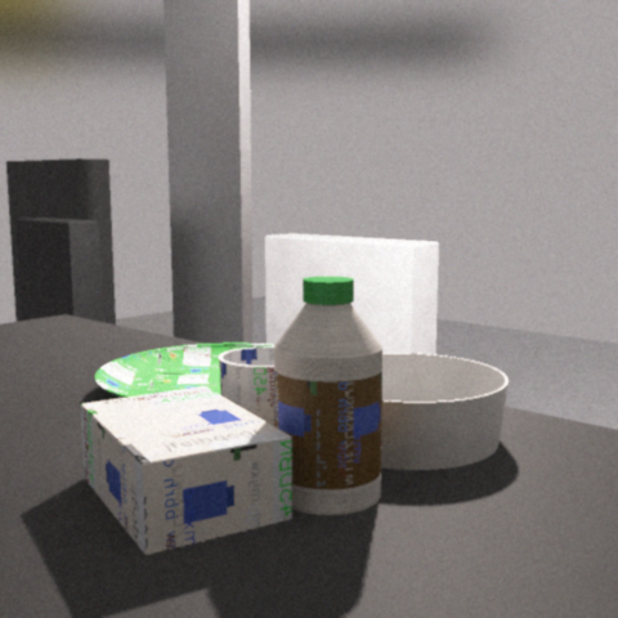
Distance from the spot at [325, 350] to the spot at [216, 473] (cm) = 8.8
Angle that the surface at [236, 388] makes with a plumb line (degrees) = 1
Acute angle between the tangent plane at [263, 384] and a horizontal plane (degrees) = 89
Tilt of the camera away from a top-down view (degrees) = 81
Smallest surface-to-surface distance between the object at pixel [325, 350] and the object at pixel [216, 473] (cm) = 0.6
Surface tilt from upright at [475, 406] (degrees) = 3
